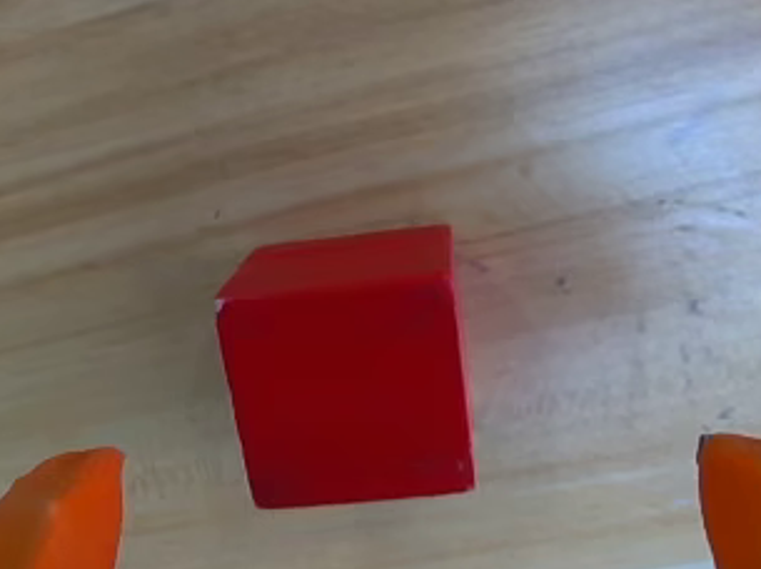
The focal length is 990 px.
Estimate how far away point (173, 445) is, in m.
0.22
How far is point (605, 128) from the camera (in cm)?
18.4
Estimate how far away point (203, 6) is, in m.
0.18
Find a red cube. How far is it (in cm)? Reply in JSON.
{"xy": [343, 365], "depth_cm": 16.3}
